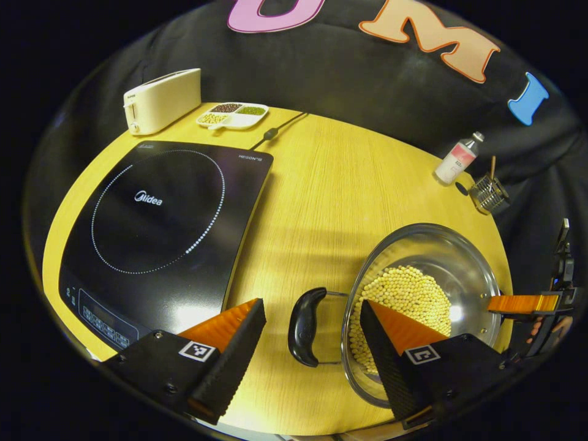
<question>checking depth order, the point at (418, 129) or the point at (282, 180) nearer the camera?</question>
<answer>the point at (282, 180)</answer>
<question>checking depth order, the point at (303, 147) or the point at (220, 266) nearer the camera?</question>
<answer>the point at (220, 266)</answer>
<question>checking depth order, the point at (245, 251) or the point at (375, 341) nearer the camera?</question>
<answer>the point at (375, 341)</answer>
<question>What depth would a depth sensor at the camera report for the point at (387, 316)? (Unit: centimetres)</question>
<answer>about 10.7 cm</answer>
